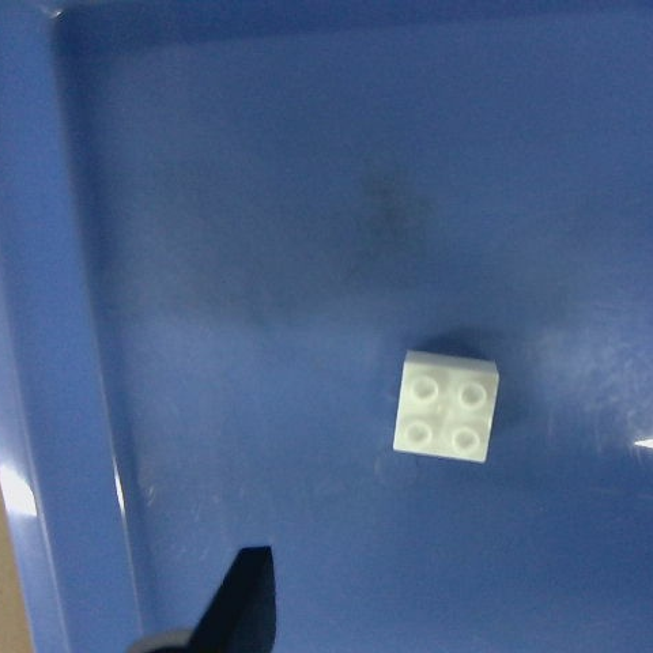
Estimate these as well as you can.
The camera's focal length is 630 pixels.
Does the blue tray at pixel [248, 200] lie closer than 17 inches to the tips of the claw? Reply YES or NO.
YES.
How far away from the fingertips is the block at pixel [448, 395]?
It's 9.4 centimetres.
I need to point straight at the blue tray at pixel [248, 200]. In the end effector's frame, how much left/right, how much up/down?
Shift 8.4 centimetres to the left and 10.0 centimetres up.
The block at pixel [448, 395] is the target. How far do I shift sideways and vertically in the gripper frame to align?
The in-plane displacement from the gripper axis to the block at pixel [448, 395] amounts to 0.1 centimetres to the left and 2.2 centimetres up.
